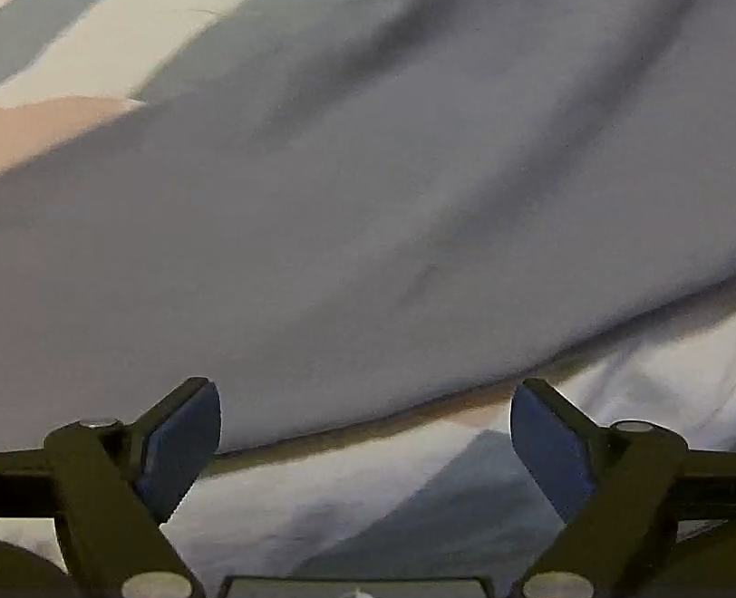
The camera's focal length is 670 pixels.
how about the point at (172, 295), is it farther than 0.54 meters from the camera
No.
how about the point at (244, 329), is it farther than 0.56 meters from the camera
No.
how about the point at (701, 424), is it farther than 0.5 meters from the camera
No.
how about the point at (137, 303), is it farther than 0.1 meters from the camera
Yes.
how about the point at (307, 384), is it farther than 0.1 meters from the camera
Yes.
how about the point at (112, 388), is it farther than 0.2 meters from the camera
Yes.
